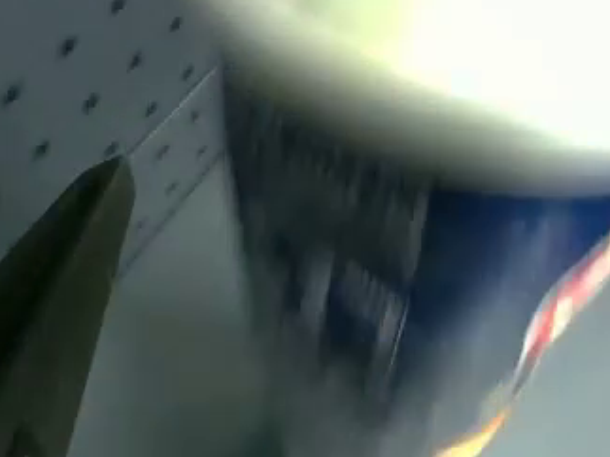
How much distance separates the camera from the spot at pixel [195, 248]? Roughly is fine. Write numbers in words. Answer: twenty-eight centimetres
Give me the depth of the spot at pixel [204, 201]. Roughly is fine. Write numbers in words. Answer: thirty centimetres
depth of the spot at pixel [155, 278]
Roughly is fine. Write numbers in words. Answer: twenty-seven centimetres
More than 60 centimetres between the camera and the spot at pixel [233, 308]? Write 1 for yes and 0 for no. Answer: 0
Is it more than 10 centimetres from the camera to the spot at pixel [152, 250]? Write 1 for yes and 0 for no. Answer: 1
